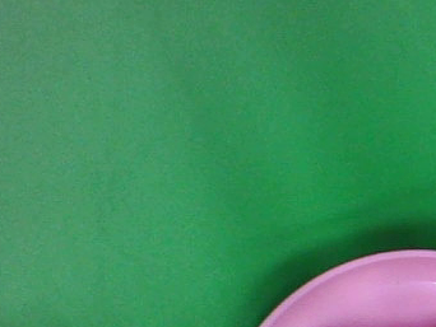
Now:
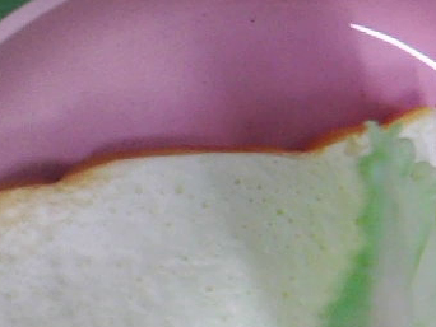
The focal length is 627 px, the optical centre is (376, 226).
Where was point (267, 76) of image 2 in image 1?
[404, 311]
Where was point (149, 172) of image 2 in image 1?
out of view
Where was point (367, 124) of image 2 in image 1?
out of view
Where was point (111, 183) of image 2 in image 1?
out of view
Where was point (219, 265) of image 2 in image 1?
out of view
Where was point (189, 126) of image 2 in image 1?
out of view
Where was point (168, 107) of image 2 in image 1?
out of view
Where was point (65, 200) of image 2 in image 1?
out of view
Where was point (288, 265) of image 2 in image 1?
out of view
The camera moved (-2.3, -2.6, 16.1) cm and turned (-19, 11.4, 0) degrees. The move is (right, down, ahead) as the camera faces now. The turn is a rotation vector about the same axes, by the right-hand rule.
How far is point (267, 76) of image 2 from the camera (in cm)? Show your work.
Match in image 1: (404, 311)
Lens distortion: small
Corrected for the turn = (404, 311) rotated by (19, -11.4, 0) degrees = (277, 100)
Parallax in y = 100 − 76 = 24 px
Pixels from centre = 100 − 226 = -126 px
Depth = (focal length × move down − pixels from centre × move ahead) ÷ parallax = (627 × (-2.6) − (-126) × 16.1) ÷ 24 = (-1630.2 − (-2028.6)) ÷ 24 = 398.4 ÷ 24 = 16.6 cm
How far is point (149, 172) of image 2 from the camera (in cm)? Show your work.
Match in image 1: out of view, so can't triangulate
Depth ≈ 15.2 cm
